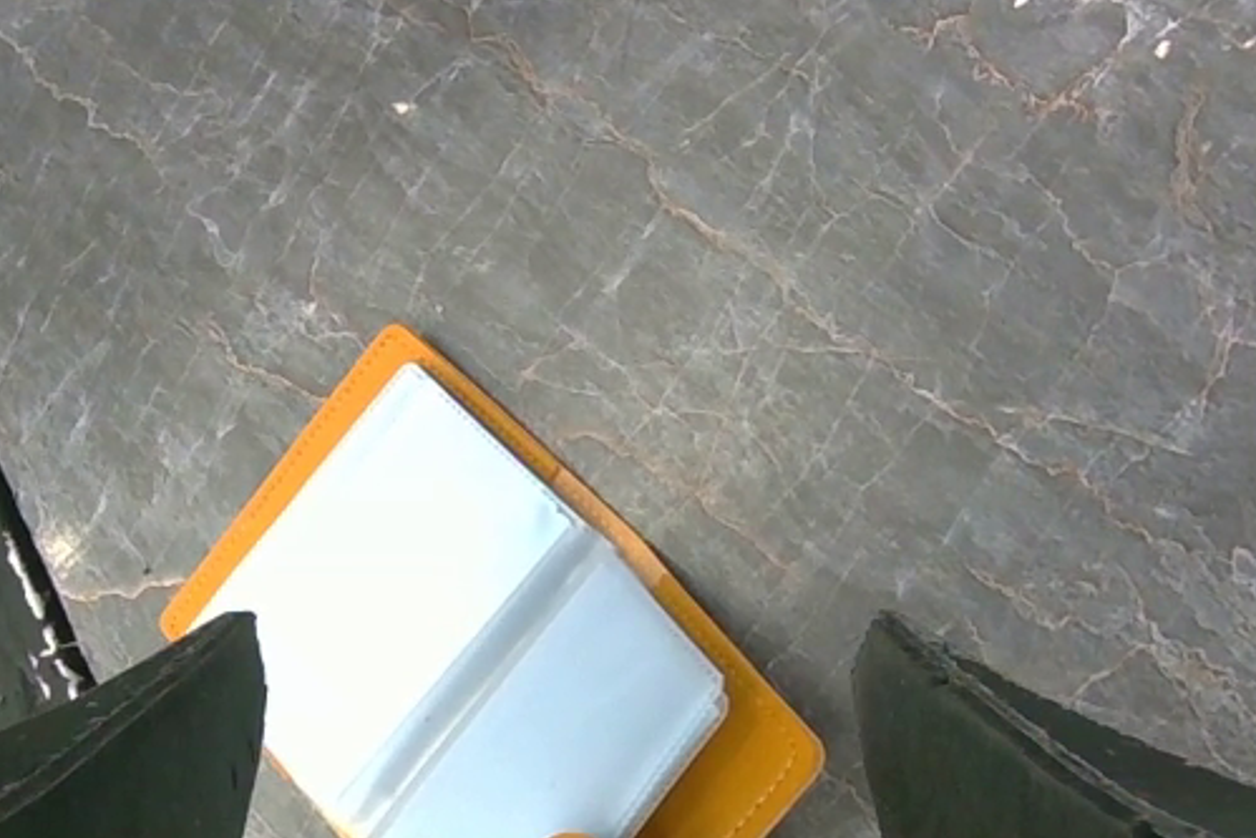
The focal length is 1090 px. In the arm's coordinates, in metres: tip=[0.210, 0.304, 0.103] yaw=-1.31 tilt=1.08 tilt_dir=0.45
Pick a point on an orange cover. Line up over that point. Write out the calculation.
Orange cover: pixel (741, 788)
Going straight down, the gripper lands at: (665, 644)
Offset right in the image ≈ 0.014 m
Offset up in the image ≈ -0.026 m
Image right, in the arm's axes = (cos(yaw), sin(yaw)) = (cos(-1.31), sin(-1.31)) = (0.258, -0.966)
Image up, in the arm's axes = (-sin(yaw), cos(yaw)) = (0.966, 0.258)
Move = offset right × image right + offset up × image up = 0.014 × (0.258, -0.966) + (-0.026) × (0.966, 0.258) = (-0.022, -0.020) m
New position = tip + move = (0.210, 0.304) + (-0.022, -0.020) = (0.188, 0.284) m
Distance to move = √((-0.022)² + (-0.020)²) = 0.030 m
Lined up already (within 0.02 m)? 0.030 ≥ 0.02, so no
